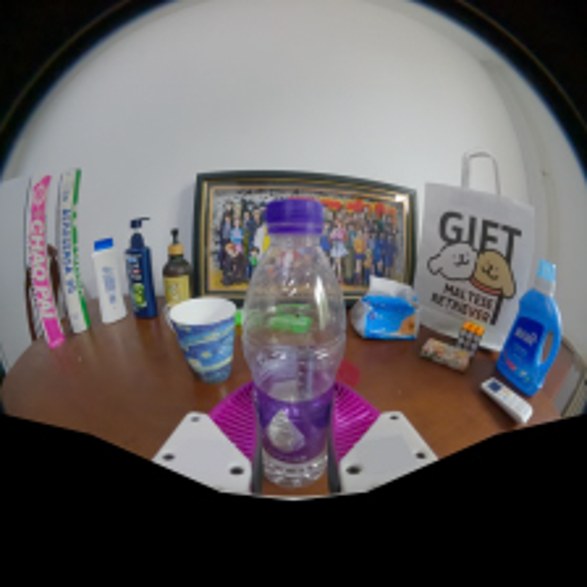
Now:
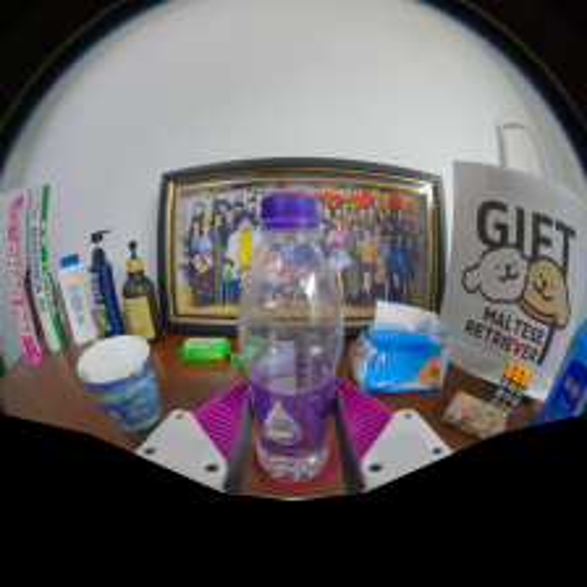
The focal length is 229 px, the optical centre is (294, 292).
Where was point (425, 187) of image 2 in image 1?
[403, 198]
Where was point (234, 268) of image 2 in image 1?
[259, 254]
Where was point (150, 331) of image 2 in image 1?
hidden
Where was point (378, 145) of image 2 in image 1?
[369, 163]
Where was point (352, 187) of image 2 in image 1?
[348, 196]
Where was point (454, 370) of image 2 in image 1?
[424, 329]
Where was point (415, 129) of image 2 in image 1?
[399, 150]
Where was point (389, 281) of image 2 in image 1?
[374, 267]
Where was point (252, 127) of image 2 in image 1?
[272, 141]
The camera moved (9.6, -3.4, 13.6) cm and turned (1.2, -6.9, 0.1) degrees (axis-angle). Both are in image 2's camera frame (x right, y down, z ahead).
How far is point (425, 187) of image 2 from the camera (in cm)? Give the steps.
Same point in image 1: (403, 198)
Lens distortion: too large to triangulate
Estimated depth ≈ 39.1 cm
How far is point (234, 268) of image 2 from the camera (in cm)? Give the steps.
Same point in image 1: (259, 254)
Lens distortion: small
Without the rotation = (259, 254) rotated by (-1.2, 6.9, -0.1) degrees = (287, 259)
Parallax in x = 287 − 234 = 53 px
Pixels from centre = 287 − 294 = -7 px
Depth = (focal length × move right − pixels from centre × move ahead) / parallax = (229 × 9.6 − (-7) × 13.6) / 53 = (2198.4 − (-95.2)) / 53 = 2293.6 / 53 = 43.3 cm
